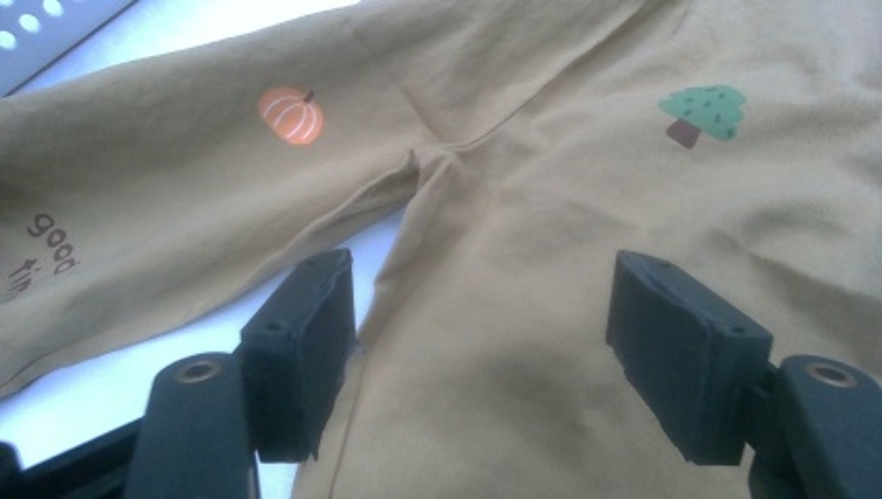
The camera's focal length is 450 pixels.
**If the orange pumpkin at pixel x=290, y=115 and the green tree at pixel x=706, y=113 swapped places, which way would the green tree at pixel x=706, y=113 have to move across the image, left or right?
(A) left
(B) right**
(A) left

**Is the green tree at pixel x=706, y=113's center x pixel coordinate greater than the orange pumpkin at pixel x=290, y=115's?
(A) yes
(B) no**
(A) yes

